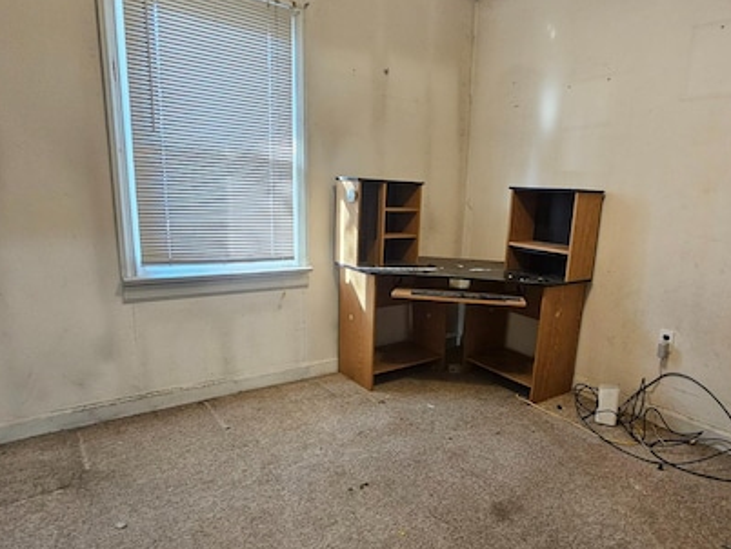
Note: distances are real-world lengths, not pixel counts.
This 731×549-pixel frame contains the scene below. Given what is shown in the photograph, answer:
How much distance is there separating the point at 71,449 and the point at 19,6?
204 cm

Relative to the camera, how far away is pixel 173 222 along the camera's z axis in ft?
9.24

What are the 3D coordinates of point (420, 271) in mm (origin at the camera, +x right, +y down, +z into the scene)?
(373, -9, 3037)

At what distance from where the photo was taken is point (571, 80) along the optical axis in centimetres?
302

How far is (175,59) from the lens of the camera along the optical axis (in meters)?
2.72

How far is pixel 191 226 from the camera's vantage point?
9.41 feet

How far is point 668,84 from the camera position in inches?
98.9

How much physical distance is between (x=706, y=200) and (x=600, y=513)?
1.69 metres

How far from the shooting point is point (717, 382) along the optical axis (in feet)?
7.69

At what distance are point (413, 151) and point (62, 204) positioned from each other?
219 cm

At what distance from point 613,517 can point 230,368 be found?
2299mm

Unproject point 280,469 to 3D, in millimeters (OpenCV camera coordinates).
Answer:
(-382, 925, 2255)

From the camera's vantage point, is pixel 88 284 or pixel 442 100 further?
pixel 442 100

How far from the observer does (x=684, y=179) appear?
245cm

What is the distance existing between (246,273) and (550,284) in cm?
186

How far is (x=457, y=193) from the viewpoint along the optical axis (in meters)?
3.88

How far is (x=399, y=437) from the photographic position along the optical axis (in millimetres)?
2529

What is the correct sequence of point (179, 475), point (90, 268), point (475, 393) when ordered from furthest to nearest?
point (475, 393) → point (90, 268) → point (179, 475)

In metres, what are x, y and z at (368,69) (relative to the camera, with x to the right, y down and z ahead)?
(0.04, -1.36, 3.30)

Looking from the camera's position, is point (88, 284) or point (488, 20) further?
point (488, 20)

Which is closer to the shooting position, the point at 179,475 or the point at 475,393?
the point at 179,475

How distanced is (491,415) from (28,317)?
8.18 feet

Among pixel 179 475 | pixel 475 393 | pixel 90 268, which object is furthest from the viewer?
pixel 475 393
